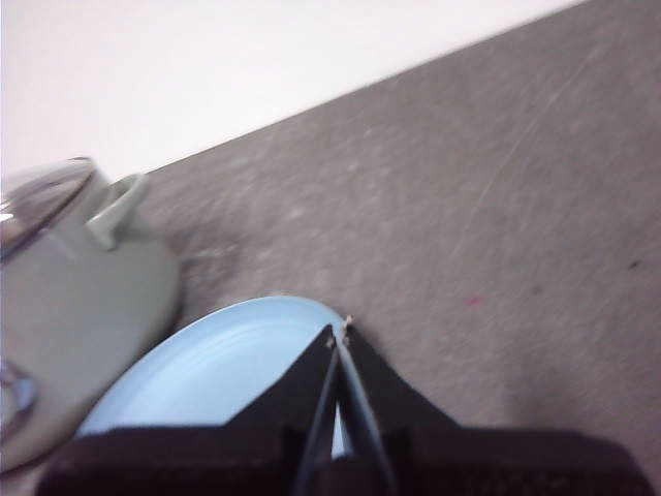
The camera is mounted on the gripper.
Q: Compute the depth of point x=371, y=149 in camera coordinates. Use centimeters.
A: 53.1 cm from the camera.
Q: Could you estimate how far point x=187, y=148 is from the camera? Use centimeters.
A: I'd estimate 79.4 cm.
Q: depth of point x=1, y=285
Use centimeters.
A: I'd say 28.1 cm.
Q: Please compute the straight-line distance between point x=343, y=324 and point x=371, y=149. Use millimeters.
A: That's roughly 288 mm.
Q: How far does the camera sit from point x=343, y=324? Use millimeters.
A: About 294 mm.
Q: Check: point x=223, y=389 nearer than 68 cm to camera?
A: yep
